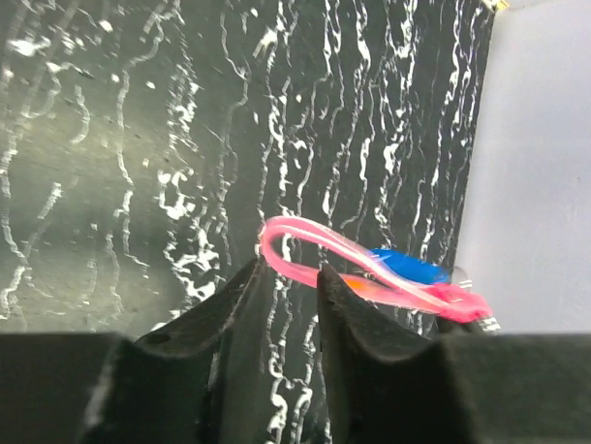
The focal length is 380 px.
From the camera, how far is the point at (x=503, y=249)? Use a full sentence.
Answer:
The point at (x=503, y=249) lies at roughly 66.8 centimetres from the camera.
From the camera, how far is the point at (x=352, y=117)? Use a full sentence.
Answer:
The point at (x=352, y=117) lies at roughly 45.5 centimetres from the camera.
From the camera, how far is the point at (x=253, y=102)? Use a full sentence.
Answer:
The point at (x=253, y=102) lies at roughly 36.3 centimetres from the camera.
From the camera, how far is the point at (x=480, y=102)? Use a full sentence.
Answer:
The point at (x=480, y=102) lies at roughly 66.5 centimetres from the camera.
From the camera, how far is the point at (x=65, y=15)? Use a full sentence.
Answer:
The point at (x=65, y=15) lies at roughly 25.6 centimetres from the camera.
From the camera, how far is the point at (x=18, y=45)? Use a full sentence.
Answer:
The point at (x=18, y=45) lies at roughly 24.2 centimetres from the camera.
